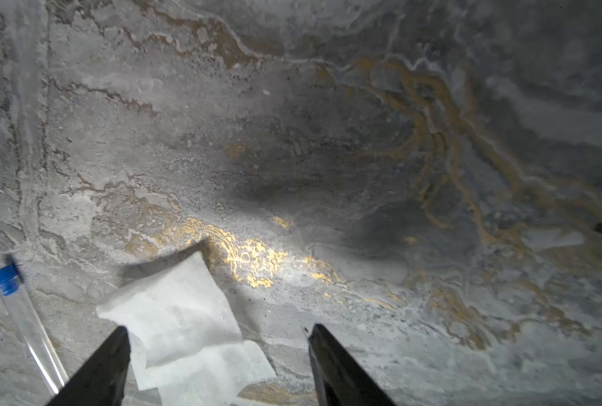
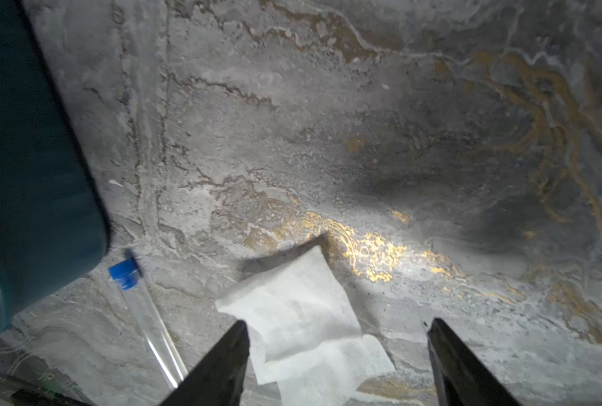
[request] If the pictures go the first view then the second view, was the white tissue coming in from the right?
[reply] No
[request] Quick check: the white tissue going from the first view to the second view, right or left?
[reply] Right
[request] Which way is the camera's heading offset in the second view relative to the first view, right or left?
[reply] Left
